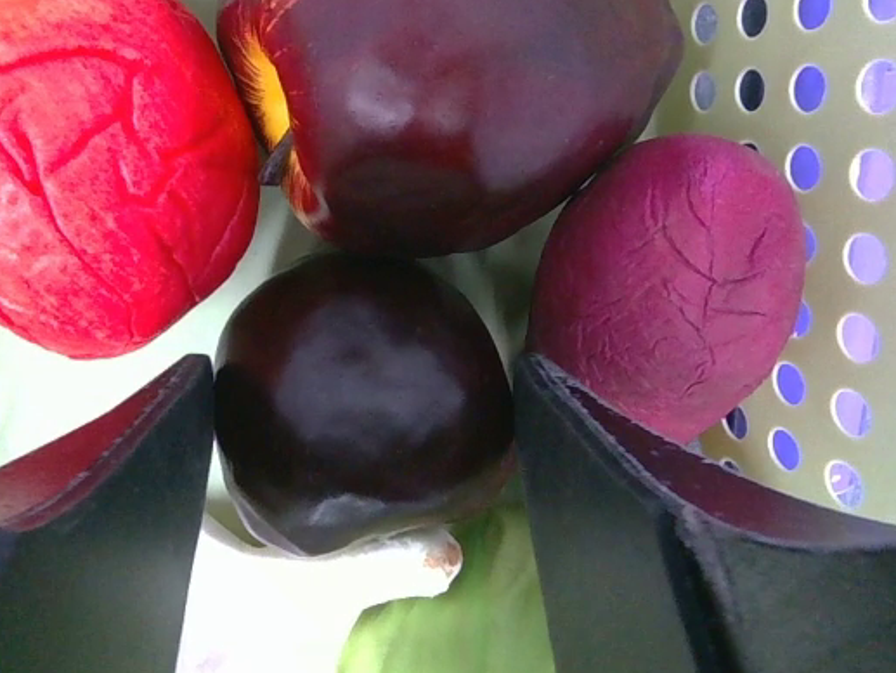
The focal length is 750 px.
If we keep only the pixel columns to the left of the green cabbage's center, is the red strawberry at (58, 151)'s center kept? yes
If the red strawberry at (58, 151) were knocked directly away from the small dark plum at (361, 387), would it slide toward the left or right edge of the picture? left
If you stuck a marker halfway between the small dark plum at (361, 387) and the purple-red fruit at (671, 283), which side of the marker would the small dark plum at (361, 387) be on, right or left? left
Cropping in from just one edge, from which edge, bottom or top, would the purple-red fruit at (671, 283) survive longer than the green cabbage? bottom
Counting sideways only, which of the green cabbage or the purple-red fruit at (671, 283) sits farther from the left side of the frame? the purple-red fruit
Reading the picture as a north-up map, is the small dark plum at (361, 387) further north than the purple-red fruit at (671, 283)? no
